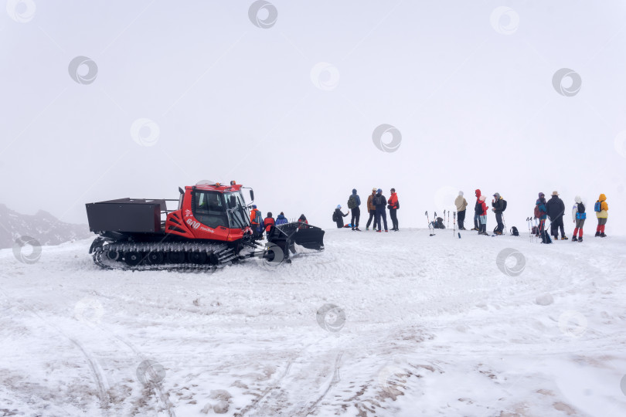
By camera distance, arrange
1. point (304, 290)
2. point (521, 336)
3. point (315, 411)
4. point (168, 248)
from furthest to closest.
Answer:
point (168, 248) → point (304, 290) → point (521, 336) → point (315, 411)

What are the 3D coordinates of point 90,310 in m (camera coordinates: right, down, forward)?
(-4.06, 1.86, 7.10)

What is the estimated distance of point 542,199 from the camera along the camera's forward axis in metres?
14.3

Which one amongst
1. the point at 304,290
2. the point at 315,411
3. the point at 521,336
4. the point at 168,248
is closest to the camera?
the point at 315,411

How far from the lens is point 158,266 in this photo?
10375 mm

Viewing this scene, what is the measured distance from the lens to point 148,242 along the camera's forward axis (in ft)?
35.7

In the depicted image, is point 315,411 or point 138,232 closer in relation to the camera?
point 315,411

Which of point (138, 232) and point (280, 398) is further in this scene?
point (138, 232)

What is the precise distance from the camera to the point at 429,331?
238 inches

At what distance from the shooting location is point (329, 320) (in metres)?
6.73

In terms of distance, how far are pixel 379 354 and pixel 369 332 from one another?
1.04 metres

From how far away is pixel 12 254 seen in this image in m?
12.8

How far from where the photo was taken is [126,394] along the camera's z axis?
4176mm

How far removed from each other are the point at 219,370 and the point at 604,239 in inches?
574

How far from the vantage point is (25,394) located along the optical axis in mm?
4055

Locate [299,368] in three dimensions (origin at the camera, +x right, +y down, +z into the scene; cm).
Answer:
(-17, 200, 484)

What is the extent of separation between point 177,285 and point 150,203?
3.61m

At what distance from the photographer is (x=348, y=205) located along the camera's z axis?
16531 mm

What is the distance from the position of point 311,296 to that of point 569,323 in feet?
14.7

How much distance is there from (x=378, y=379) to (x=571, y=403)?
6.31 ft

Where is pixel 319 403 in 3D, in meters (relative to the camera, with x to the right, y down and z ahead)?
(0.07, 2.01, 4.00)

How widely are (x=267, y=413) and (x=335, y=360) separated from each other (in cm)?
148

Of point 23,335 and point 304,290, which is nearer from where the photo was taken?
point 23,335
